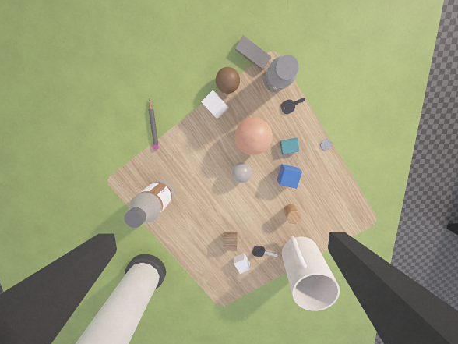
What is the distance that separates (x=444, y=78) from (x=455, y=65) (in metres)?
0.07

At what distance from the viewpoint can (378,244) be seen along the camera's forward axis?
466 mm

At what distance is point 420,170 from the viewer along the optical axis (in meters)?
1.25

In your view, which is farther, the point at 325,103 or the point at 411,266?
the point at 411,266

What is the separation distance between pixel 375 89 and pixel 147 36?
41.9 centimetres

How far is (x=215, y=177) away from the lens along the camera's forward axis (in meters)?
0.45

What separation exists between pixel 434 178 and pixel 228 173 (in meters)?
1.47

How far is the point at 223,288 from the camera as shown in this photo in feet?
1.71

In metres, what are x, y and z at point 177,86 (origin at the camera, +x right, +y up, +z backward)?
(-0.095, 0.157, -0.407)

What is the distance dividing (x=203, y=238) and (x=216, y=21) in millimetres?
426

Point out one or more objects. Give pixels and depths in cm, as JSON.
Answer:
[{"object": "ball", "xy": [227, 79], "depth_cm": 35.8}, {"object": "bottle", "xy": [281, 72], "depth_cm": 28.9}, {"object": "block", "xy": [215, 103], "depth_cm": 37.2}]

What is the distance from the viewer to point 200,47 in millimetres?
386

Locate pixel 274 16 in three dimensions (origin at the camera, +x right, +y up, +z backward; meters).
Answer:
(0.077, 0.262, -0.367)

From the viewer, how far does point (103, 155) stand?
451mm

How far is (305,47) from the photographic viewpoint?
37.5cm

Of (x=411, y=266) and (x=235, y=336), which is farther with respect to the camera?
(x=411, y=266)

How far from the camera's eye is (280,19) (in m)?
0.37
